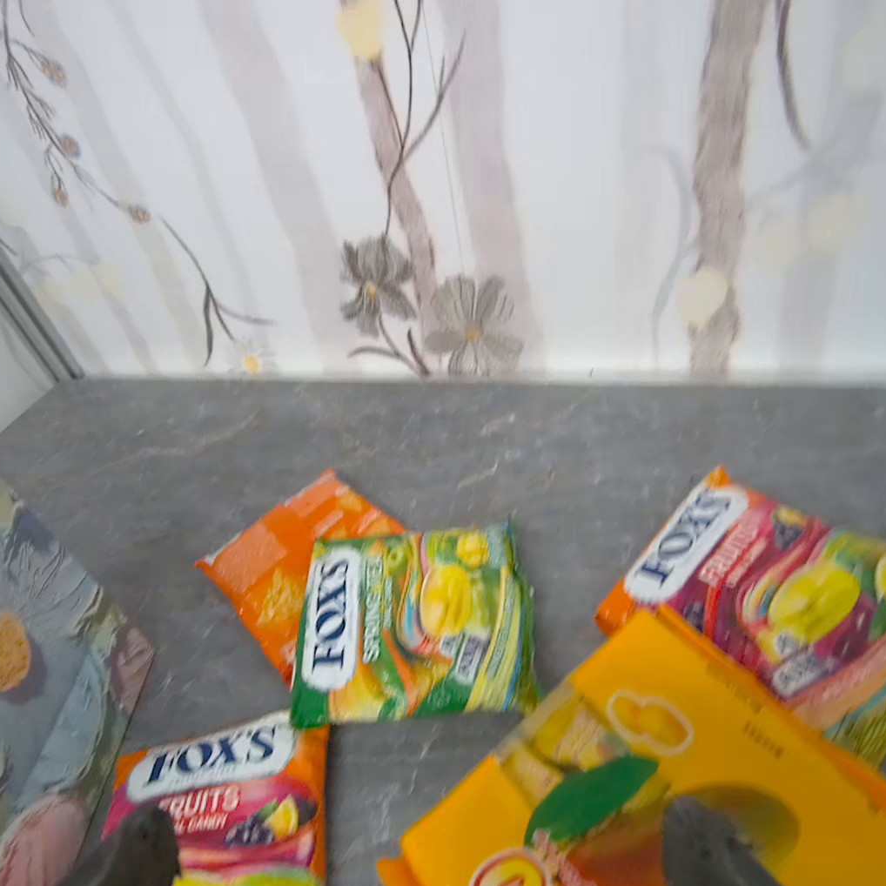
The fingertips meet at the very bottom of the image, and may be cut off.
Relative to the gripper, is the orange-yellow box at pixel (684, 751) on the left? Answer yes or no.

no

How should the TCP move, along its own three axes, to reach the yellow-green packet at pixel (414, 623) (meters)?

It's 0.005 meters to the right, 0.132 meters down and 0.223 meters forward.

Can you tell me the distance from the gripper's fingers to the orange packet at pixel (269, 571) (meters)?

It's 0.345 meters.

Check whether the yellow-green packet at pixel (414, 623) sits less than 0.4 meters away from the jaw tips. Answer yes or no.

yes

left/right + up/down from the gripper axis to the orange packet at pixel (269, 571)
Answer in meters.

In the tool frame, pointing the fingers straight at the orange packet at pixel (269, 571) calls for a shift of 0.098 meters to the left and 0.145 meters down.

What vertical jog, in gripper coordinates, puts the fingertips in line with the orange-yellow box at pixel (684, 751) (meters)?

The up/down offset of the orange-yellow box at pixel (684, 751) from the tool axis, in the end effector's frame, is 0.111 meters down.

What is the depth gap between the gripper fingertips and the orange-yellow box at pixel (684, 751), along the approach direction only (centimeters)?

Close to 11.4 centimeters.

